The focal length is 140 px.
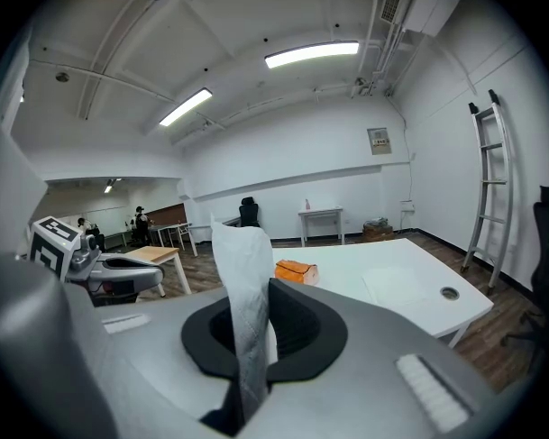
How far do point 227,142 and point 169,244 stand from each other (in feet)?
12.072

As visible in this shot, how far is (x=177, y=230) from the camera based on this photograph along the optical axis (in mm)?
3661

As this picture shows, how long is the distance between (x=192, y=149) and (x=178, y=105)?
6.391ft

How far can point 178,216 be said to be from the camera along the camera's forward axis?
375.8 cm

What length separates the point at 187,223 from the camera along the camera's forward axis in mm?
3636

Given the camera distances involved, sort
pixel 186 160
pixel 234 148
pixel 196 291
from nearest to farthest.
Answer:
pixel 196 291 < pixel 234 148 < pixel 186 160

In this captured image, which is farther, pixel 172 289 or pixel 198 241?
pixel 198 241

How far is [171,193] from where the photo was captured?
366.7cm

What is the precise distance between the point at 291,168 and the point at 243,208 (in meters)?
1.334

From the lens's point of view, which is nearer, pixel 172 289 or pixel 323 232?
pixel 172 289

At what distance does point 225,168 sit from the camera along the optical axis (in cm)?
294.6

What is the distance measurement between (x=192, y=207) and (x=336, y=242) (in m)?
3.762

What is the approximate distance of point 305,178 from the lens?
2546 mm

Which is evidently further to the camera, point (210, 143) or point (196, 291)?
point (210, 143)

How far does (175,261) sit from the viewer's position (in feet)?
3.529

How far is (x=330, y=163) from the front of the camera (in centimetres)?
229.6

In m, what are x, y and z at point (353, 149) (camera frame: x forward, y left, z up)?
(2.101, -1.451, 1.271)

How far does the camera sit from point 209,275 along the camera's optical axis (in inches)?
75.79

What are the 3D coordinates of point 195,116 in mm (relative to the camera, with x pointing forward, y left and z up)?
(2224, 1703, 2205)

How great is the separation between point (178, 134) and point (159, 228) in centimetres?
281.7

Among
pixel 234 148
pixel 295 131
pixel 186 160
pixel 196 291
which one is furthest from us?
pixel 186 160

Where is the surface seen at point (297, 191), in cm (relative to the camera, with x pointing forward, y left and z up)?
(265.3, -45.1, 55.8)

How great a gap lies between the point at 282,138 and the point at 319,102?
104.5cm
